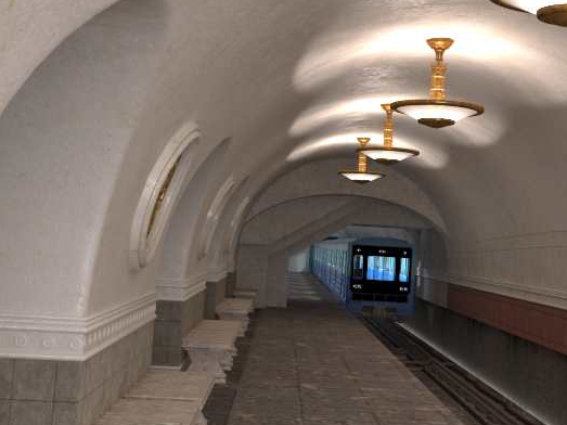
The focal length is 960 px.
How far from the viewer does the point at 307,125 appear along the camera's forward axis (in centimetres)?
1552

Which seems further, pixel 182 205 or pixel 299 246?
pixel 299 246

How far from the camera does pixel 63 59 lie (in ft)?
17.3

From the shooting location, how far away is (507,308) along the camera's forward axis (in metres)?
18.5

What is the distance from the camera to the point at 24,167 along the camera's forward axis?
19.0 ft

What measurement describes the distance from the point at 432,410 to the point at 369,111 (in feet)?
20.8

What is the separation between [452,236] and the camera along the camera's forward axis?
24.0 meters

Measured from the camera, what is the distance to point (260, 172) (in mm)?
18183

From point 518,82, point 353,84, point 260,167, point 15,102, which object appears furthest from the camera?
point 260,167

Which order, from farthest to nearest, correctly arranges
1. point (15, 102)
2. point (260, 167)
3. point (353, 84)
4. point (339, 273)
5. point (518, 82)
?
point (339, 273) → point (260, 167) → point (353, 84) → point (518, 82) → point (15, 102)

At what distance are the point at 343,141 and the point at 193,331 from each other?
27.0ft

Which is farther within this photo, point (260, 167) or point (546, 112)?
point (260, 167)

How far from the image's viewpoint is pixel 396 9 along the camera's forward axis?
338 inches

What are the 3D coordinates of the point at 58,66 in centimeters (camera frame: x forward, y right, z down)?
(533, -124, -80)

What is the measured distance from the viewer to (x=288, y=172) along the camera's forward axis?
2442cm

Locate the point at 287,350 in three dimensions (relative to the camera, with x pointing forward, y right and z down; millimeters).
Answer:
(15982, 80, 2256)

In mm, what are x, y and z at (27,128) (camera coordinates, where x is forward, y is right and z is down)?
(5668, -1482, -491)

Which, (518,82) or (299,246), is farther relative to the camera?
(299,246)

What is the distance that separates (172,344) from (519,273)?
8.07 meters

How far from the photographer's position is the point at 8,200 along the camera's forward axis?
588 centimetres

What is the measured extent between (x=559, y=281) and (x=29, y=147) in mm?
11072

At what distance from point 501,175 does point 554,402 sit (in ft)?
12.6

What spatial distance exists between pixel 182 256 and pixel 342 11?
481 cm
